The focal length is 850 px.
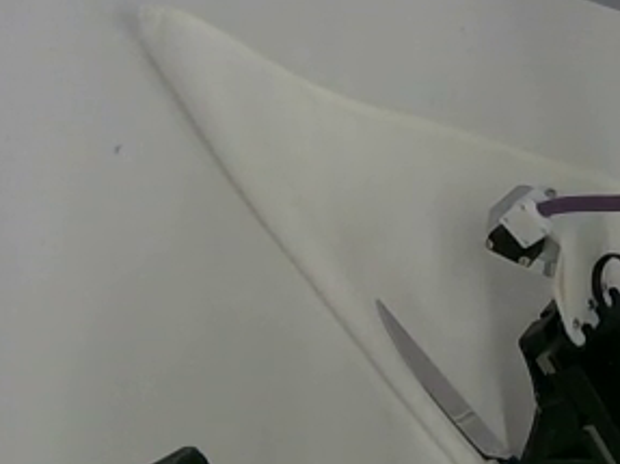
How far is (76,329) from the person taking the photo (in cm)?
43.9

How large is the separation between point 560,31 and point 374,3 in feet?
0.500

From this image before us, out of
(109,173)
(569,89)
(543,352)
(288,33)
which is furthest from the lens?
(569,89)

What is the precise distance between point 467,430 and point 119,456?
0.624ft

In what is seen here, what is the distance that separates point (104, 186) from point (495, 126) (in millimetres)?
260

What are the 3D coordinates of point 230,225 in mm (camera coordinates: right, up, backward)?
(-43, 2, -488)

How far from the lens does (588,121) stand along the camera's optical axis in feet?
2.007

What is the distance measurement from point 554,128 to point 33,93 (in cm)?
33.4

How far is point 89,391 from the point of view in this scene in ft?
1.401

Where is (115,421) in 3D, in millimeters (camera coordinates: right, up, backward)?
(-94, -93, -425)

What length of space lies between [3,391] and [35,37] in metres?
0.196

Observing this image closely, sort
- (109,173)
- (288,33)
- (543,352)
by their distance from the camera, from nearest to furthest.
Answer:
(543,352) → (109,173) → (288,33)

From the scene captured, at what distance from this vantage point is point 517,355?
509 millimetres

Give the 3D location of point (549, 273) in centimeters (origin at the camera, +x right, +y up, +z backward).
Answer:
(11.4, -1.9, -39.4)

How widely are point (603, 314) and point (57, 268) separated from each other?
273 millimetres

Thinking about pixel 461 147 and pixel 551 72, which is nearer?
pixel 461 147

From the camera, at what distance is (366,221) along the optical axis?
516 millimetres

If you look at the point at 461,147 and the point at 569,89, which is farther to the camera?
the point at 569,89

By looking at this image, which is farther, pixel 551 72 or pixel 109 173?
pixel 551 72

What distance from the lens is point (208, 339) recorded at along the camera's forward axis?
1.496ft

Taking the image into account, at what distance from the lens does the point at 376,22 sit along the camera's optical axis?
1.913 feet

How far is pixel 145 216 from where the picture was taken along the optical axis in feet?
1.558

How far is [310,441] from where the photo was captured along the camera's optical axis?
448 millimetres
